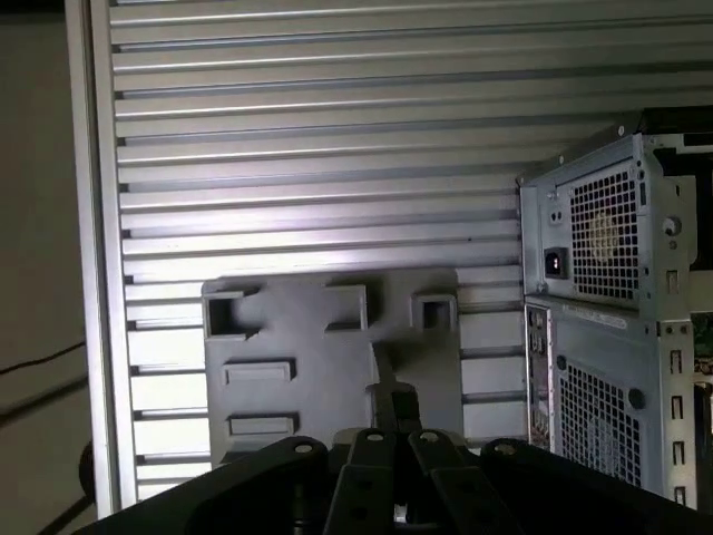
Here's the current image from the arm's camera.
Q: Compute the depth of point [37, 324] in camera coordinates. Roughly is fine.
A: 1207 mm
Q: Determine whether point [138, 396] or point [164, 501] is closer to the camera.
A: point [164, 501]
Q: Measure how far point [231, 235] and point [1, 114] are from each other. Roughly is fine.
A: 1240 mm
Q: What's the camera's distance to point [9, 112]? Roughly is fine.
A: 1180 mm
